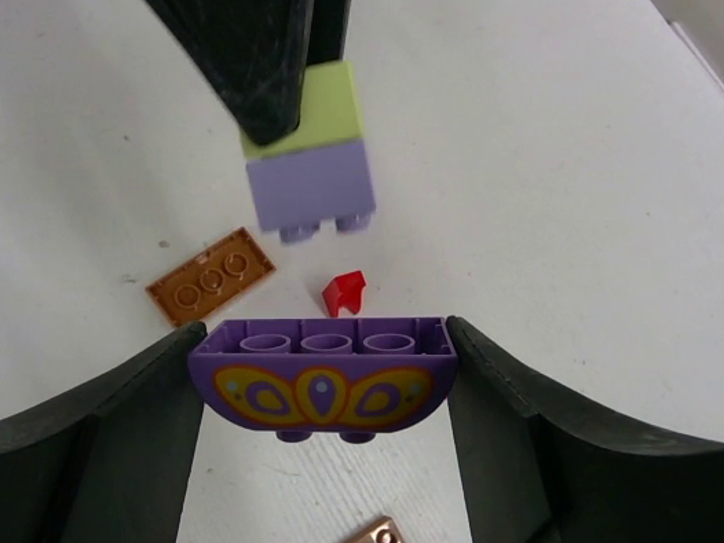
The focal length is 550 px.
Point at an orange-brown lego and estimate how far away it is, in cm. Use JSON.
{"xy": [234, 264], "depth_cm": 30.3}
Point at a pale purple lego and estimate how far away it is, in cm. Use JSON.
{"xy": [304, 189], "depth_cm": 14.0}
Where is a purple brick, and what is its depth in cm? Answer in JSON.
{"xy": [380, 374], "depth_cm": 12.4}
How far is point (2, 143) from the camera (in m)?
0.298
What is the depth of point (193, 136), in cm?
33.0
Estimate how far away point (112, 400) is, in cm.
9.0
